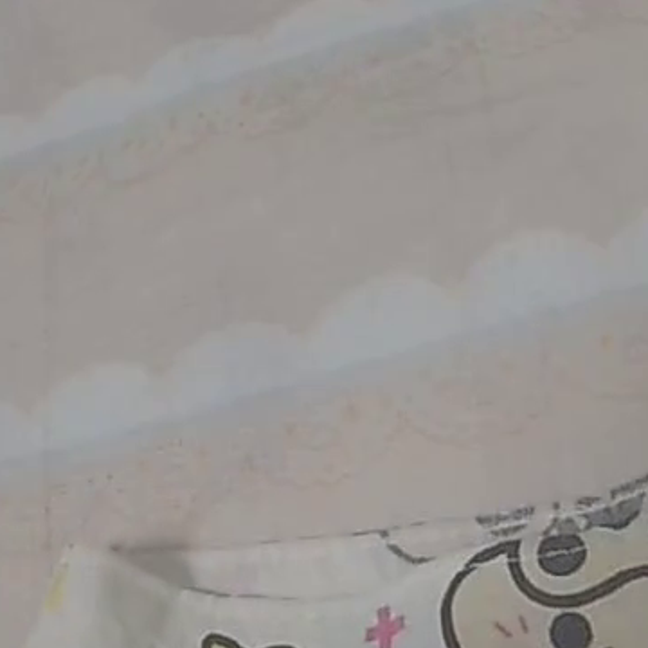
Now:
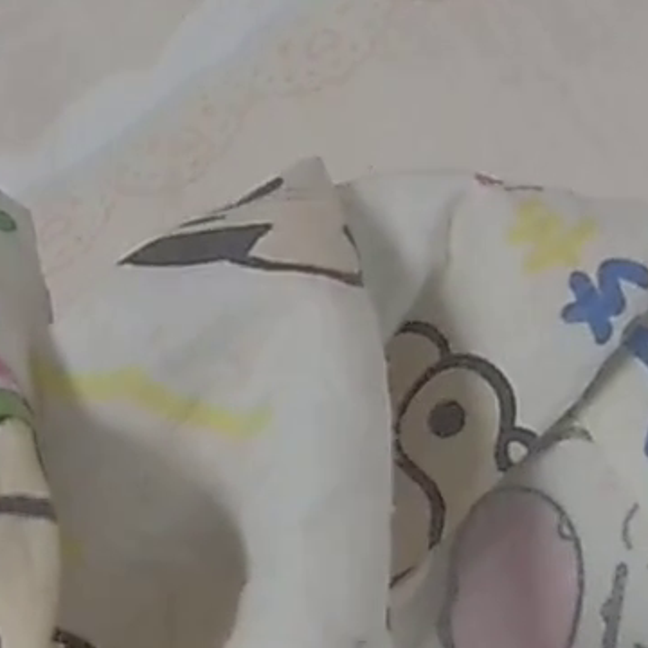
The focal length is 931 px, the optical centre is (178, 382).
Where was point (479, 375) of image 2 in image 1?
out of view
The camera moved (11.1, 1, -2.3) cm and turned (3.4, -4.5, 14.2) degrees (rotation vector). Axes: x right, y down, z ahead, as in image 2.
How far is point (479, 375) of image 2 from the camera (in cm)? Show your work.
Match in image 1: out of view, so can't triangulate
Estimated depth ≈ 10.3 cm
